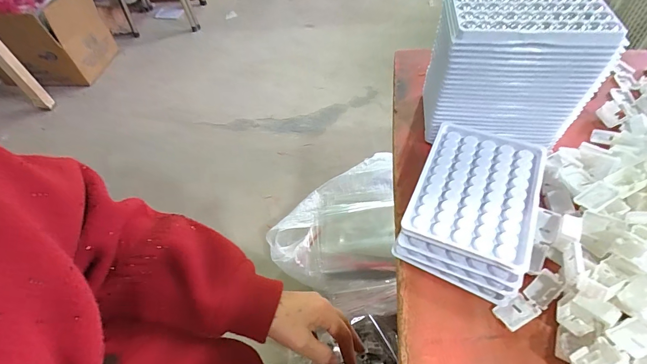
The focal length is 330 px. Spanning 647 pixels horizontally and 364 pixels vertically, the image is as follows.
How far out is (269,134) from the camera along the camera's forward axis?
1.110m

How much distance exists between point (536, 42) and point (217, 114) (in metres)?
1.042

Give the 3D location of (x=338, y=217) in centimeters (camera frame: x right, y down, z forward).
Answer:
(3.4, 7.8, 74.2)

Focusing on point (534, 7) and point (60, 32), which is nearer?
point (534, 7)

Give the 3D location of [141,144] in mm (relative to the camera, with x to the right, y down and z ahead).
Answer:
(-647, -135, 1185)

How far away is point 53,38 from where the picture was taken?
1.134 m

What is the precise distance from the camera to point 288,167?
3.444ft

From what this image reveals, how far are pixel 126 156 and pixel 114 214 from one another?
39.99 inches

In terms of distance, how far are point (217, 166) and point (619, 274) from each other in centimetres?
103.4

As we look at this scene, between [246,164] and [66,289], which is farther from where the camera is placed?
[246,164]

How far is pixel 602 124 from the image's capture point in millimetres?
368

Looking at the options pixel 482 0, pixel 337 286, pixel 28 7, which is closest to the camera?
pixel 482 0

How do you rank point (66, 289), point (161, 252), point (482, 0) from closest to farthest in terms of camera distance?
point (66, 289)
point (482, 0)
point (161, 252)

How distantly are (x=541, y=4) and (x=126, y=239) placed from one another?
0.439 m

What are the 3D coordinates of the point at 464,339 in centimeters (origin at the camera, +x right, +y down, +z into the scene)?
(10.2, 11.5, 24.4)

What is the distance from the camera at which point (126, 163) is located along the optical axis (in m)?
1.184

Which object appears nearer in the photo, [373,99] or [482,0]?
[482,0]

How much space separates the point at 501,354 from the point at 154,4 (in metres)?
1.814

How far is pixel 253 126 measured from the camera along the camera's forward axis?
1.136 m

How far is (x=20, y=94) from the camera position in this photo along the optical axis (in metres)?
1.238

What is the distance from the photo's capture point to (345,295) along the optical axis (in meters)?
0.674

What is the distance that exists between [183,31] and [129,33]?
24.8cm

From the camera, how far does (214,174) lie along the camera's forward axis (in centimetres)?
111.0
